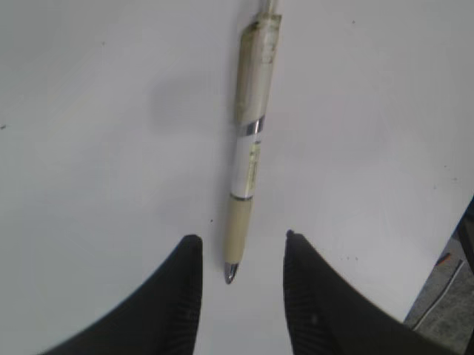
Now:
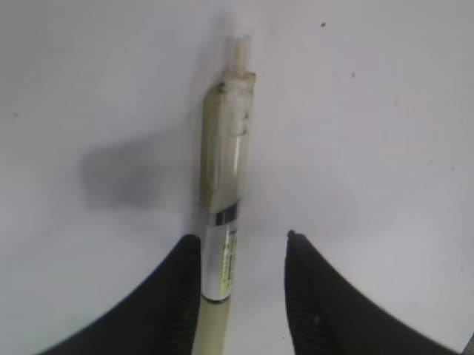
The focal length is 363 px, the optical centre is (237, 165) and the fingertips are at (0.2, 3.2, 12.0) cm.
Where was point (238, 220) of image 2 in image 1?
[262, 134]
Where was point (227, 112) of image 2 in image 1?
[259, 44]
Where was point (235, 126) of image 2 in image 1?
[265, 56]
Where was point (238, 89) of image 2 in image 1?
[268, 26]
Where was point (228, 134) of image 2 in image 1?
[259, 61]
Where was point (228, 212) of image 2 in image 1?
[255, 124]
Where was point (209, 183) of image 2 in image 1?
[241, 105]
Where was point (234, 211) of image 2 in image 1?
[260, 124]
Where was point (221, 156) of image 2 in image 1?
[252, 80]
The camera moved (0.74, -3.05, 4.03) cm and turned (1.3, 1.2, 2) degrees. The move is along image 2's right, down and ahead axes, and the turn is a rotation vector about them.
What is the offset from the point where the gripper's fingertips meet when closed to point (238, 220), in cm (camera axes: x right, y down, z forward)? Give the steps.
In image 1: (262, 134)
Lens distortion: small
Without the rotation = (262, 134) rotated by (-1.3, -1.2, -2) degrees = (253, 142)
Disparity in y = 142 − 220 = -78 px
Pixels from centre = 142 − 165 = -23 px
Depth = (focal length × move down − pixels from centre × move ahead) ÷ disparity = (363 × (-3.05) − (-23) × 4.03) ÷ (-78) = (-1107.15 − (-92.69)) ÷ (-78) = -1014.46 ÷ (-78) = 13.0 cm
Right of the camera = (x − centre x) × depth ÷ focal length = (238 − 237) × 13.0 ÷ 363 = 0.0 cm
Down from the camera = (y − centre y) × depth ÷ focal length = (220 − 165) × 13.0 ÷ 363 = 2.0 cm
From the fingertips = (right, down, depth) − fingertips = (0.0, 2.0, 13.0) − (0.2, 3.2, 12.0) = (-0.2, -1.2, 1.0) cm
Between the fingers? maybe
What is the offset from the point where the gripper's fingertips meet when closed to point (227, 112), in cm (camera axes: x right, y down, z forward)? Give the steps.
In image 1: (259, 44)
Lens distortion: small
Without the rotation = (259, 44) rotated by (-1.3, -1.2, -2) degrees = (247, 53)
Disparity in y = 53 − 112 = -59 px
Pixels from centre = 53 − 165 = -112 px
Depth = (focal length × move down − pixels from centre × move ahead) ÷ disparity = (363 × (-3.05) − (-112) × 4.03) ÷ (-59) = (-1107.15 − (-451.36)) ÷ (-59) = -655.79 ÷ (-59) = 11.1 cm
Right of the camera = (x − centre x) × depth ÷ focal length = (227 − 237) × 11.1 ÷ 363 = -0.3 cm
Down from the camera = (y − centre y) × depth ÷ focal length = (112 − 165) × 11.1 ÷ 363 = -1.6 cm
From the fingertips = (right, down, depth) − fingertips = (-0.3, -1.6, 11.1) − (0.2, 3.2, 12.0) = (-0.5, -4.8, -0.9) cm
Between the fingers? no
